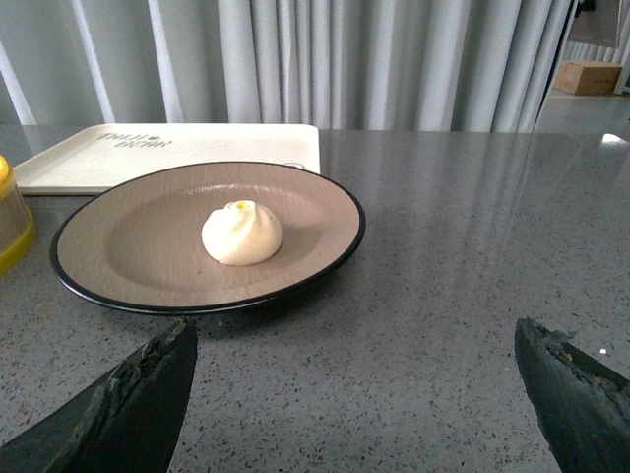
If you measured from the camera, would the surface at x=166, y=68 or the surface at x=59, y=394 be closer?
I'd say the surface at x=59, y=394.
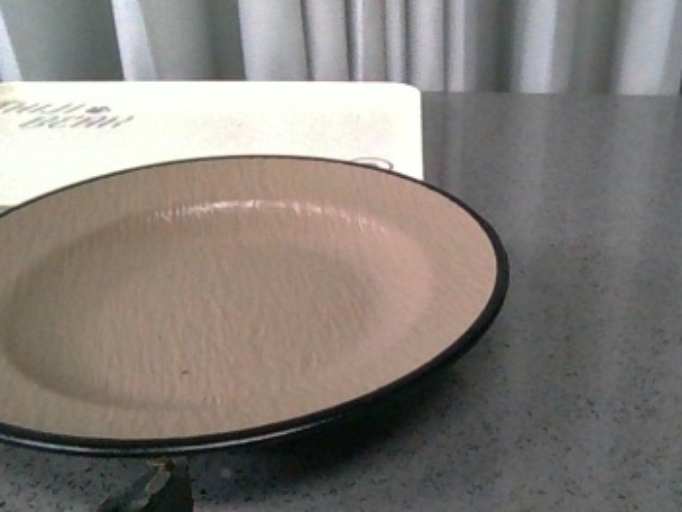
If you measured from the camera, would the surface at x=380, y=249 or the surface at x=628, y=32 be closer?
I'd say the surface at x=380, y=249.
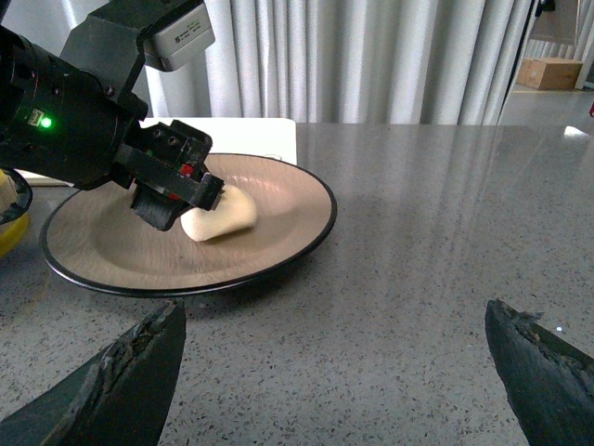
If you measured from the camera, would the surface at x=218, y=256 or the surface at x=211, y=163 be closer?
I'd say the surface at x=218, y=256.
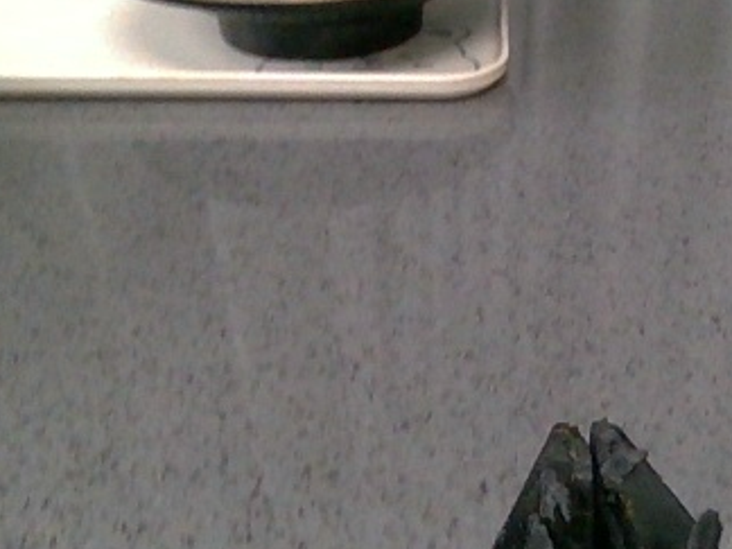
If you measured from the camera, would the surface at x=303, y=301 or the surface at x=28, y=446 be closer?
I'd say the surface at x=28, y=446.
